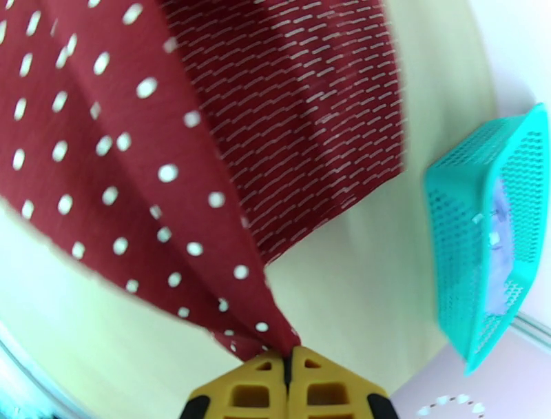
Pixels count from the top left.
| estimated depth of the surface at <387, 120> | 239 mm |
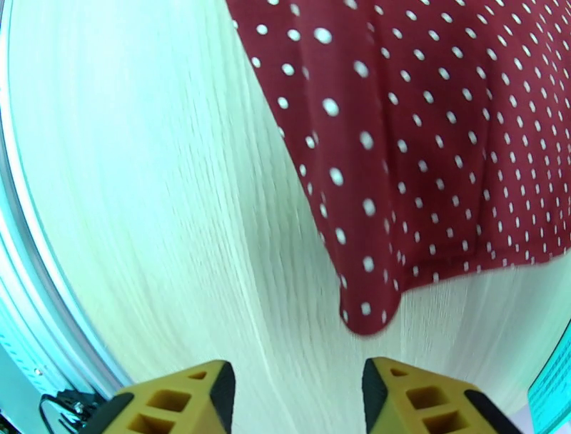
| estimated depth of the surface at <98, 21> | 80 mm |
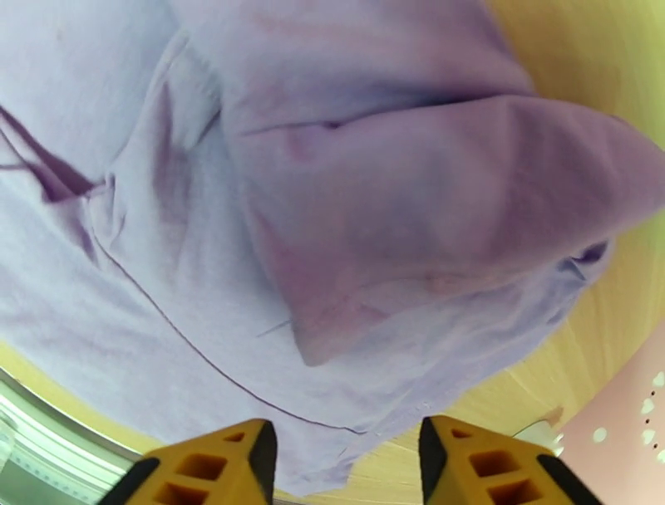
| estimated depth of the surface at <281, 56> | 81 mm |
